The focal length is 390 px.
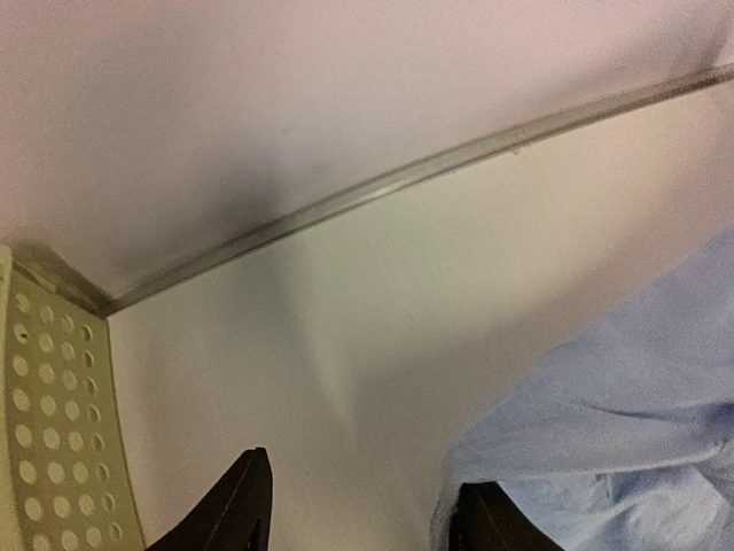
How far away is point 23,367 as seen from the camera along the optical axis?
4.60 inches

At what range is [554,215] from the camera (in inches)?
7.20

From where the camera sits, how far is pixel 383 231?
0.640ft

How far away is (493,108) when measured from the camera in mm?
208

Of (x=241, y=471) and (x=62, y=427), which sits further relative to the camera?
(x=62, y=427)

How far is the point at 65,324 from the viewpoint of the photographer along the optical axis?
159mm

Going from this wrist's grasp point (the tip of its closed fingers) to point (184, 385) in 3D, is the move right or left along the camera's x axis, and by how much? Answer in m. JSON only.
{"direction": "left", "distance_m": 0.087}

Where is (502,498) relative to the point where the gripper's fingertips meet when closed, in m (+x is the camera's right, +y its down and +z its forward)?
(0.031, -0.005, -0.026)

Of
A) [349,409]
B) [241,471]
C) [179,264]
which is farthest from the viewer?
[179,264]

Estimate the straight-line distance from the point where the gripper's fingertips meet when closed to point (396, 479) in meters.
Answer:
0.066

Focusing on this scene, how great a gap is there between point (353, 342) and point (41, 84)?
17.0cm

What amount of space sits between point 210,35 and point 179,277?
0.139 metres

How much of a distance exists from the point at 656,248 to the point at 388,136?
158mm

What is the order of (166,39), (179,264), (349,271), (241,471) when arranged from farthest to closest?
(179,264) > (349,271) > (166,39) > (241,471)

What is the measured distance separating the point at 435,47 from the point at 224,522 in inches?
7.49

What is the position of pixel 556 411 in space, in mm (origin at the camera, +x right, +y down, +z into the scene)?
(82, 58, 137)

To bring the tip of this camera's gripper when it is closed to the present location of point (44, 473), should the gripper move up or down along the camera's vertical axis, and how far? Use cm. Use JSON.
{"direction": "down", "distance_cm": 2.8}

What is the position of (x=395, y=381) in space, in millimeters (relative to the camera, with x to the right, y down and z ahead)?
(17, 49, 164)

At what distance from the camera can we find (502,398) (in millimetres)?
152

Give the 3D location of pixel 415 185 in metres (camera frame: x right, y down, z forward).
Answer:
(0.032, -0.044, 0.204)

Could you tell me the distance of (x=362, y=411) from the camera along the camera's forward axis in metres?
0.161

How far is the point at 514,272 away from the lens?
0.573 feet

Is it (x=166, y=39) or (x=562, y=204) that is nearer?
(x=166, y=39)

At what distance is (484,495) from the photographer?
0.069 metres

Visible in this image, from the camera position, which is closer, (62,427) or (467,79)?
(62,427)

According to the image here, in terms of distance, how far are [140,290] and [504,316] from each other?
0.206m

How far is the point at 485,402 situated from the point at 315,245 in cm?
11.2
